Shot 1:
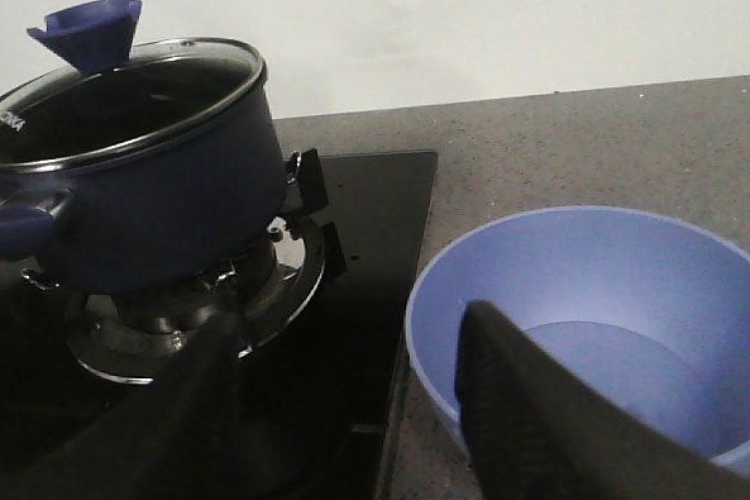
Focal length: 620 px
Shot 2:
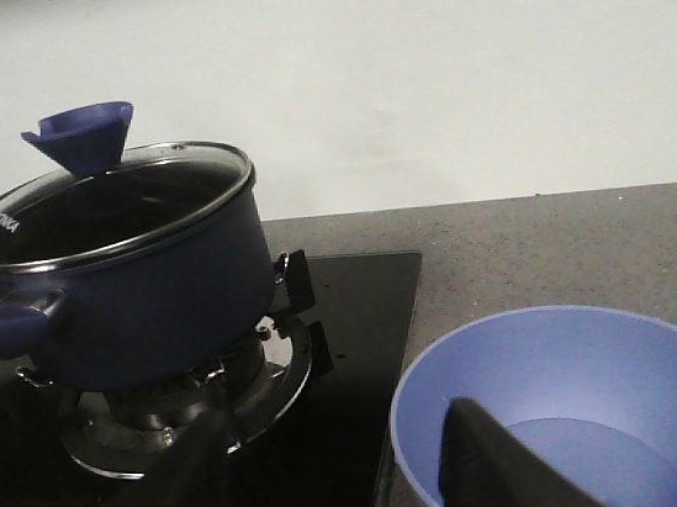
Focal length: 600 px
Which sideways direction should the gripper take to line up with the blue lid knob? left
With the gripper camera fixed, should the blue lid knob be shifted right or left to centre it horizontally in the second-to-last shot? right
